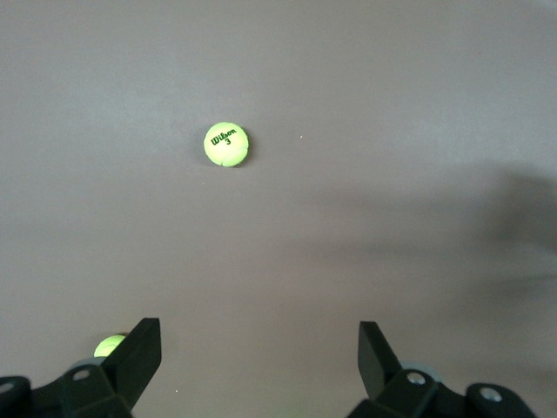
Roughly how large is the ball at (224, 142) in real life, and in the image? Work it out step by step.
True size ~ 6.7 cm
Opposite edges: (210, 128), (242, 160)
Size in pixels = sqrt((242 - 210)**2 + (160 - 128)**2) = 45 px
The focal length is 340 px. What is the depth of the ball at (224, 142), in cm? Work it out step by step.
Distance = focal length * true size / size in pixels = 340 * 6.7 / 45 = 50.6 cm
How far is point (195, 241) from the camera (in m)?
0.595
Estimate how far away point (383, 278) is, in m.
0.615
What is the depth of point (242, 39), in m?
0.539
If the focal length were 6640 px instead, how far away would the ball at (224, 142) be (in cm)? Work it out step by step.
Distance = focal length * true size / size in pixels = 6640 * 6.7 / 45 = 988.6 cm
